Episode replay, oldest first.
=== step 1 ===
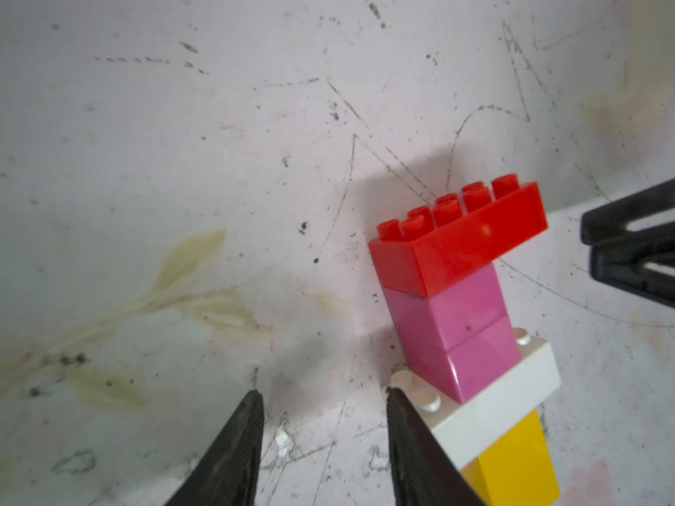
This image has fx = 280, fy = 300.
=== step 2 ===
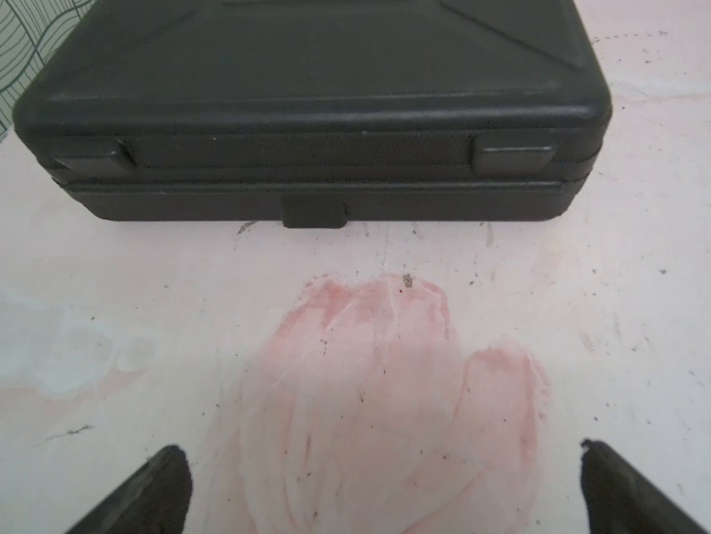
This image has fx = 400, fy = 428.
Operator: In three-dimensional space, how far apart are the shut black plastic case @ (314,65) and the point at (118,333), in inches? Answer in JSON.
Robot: {"answer_in": 5.2}
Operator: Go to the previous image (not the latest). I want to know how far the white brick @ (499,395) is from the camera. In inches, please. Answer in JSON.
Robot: {"answer_in": 4.3}
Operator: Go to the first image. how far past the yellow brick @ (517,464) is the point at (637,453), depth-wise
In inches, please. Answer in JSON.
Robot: {"answer_in": 3.1}
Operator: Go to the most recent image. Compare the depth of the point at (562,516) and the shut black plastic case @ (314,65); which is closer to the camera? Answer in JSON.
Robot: {"answer": "point at (562,516)"}
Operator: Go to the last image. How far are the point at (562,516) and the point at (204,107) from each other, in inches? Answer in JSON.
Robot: {"answer_in": 7.0}
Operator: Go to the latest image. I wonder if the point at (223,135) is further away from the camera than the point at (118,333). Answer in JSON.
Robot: {"answer": false}
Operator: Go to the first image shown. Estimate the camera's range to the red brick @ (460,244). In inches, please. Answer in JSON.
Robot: {"answer_in": 4.0}
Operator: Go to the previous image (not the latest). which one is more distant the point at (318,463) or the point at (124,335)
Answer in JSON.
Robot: {"answer": "point at (318,463)"}
